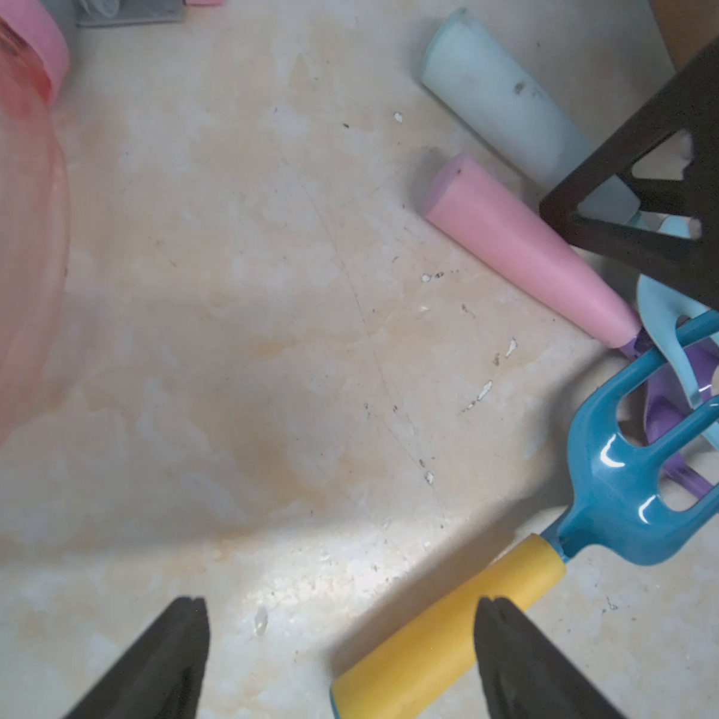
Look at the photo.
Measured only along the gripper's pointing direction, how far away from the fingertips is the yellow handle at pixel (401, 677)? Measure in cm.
2.6
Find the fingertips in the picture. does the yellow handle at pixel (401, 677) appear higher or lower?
lower
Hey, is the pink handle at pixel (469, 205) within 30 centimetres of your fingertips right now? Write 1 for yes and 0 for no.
1
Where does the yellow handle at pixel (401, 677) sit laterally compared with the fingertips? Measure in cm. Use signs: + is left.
-2.7
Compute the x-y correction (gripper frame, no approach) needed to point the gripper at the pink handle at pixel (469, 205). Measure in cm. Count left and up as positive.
(-5.3, 7.5)
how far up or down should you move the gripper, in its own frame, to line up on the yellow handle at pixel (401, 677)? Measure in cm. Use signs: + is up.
-7.4
